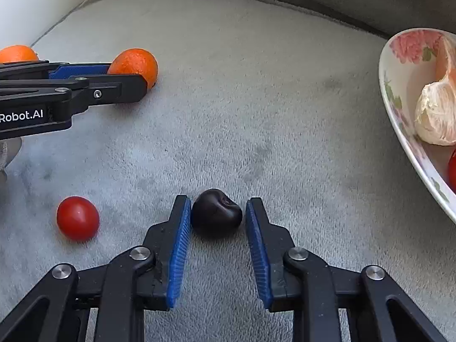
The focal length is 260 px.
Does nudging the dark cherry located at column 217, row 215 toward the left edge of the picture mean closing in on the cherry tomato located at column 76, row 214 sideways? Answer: yes
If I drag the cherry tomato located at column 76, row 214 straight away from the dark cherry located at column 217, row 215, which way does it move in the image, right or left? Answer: left
